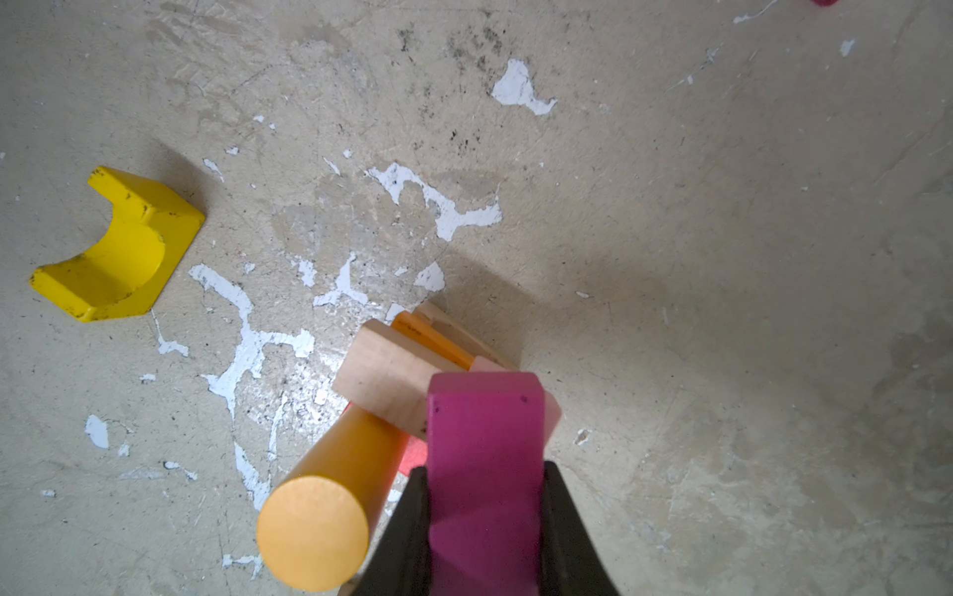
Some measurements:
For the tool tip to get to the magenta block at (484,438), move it 0.003 m to the right, 0.022 m up and 0.004 m back.
